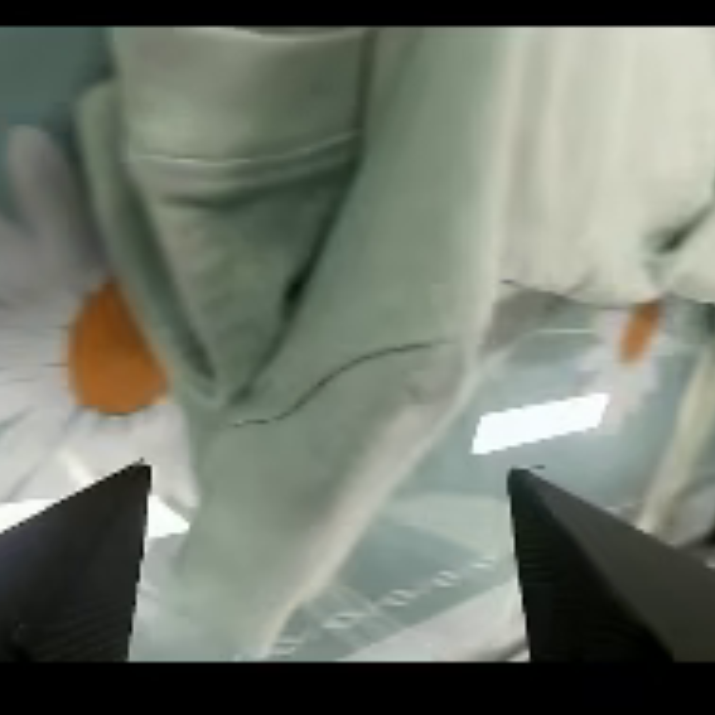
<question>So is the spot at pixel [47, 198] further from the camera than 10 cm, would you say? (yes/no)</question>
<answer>yes</answer>
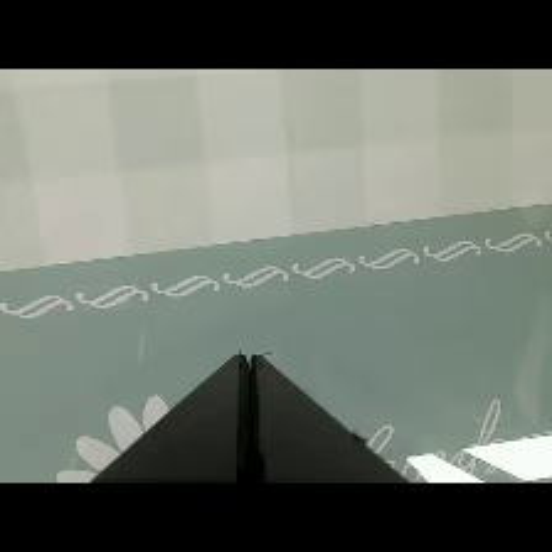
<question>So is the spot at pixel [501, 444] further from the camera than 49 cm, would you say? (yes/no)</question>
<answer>no</answer>
